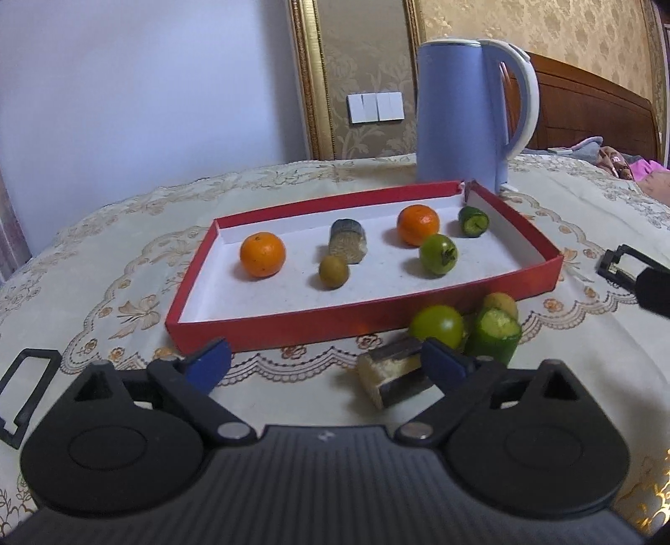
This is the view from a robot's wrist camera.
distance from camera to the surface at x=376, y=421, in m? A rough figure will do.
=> Around 0.16 m.
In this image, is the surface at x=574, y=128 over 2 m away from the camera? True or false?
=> False.
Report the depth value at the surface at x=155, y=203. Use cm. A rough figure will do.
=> Around 56 cm.
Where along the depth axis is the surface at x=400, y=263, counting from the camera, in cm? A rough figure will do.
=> Around 28 cm.
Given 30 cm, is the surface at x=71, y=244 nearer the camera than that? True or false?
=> False.
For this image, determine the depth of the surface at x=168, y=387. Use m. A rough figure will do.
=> Around 0.07 m.
